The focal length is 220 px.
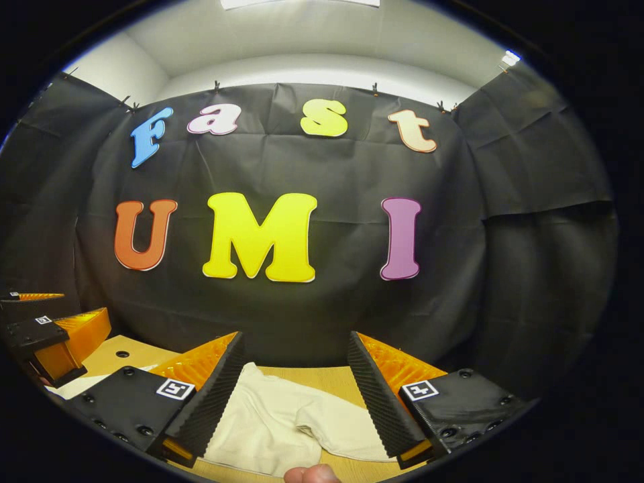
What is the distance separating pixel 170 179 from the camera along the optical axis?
608mm

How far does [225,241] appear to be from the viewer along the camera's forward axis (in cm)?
61.9

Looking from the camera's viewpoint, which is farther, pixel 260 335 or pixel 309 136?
pixel 309 136

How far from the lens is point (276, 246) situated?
63.3 centimetres

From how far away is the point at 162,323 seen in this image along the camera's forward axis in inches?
22.19

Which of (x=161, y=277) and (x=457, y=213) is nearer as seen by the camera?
(x=161, y=277)

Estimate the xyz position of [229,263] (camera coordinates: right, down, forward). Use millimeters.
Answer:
(-282, 76, 614)

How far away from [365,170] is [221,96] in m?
0.771

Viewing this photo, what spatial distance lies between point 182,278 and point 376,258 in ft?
2.117

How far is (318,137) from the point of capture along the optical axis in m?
0.735

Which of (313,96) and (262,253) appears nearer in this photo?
(262,253)

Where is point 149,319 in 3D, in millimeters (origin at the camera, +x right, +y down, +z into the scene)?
(-629, 331, 557)

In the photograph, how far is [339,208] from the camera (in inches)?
27.23

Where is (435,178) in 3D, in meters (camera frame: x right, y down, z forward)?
(0.474, -0.290, 0.764)

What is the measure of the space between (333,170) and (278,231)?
1.017ft

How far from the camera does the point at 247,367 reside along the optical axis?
55.1 centimetres

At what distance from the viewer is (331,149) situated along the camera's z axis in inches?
28.79

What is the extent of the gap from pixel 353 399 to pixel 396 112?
1.282 m

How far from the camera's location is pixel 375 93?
83.3 cm

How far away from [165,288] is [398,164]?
1.007m

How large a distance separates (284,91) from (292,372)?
1.279 m

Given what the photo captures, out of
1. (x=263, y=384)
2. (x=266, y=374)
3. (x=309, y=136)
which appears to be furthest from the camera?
(x=309, y=136)

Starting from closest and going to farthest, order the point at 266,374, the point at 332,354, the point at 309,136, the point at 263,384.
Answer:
1. the point at 263,384
2. the point at 266,374
3. the point at 332,354
4. the point at 309,136
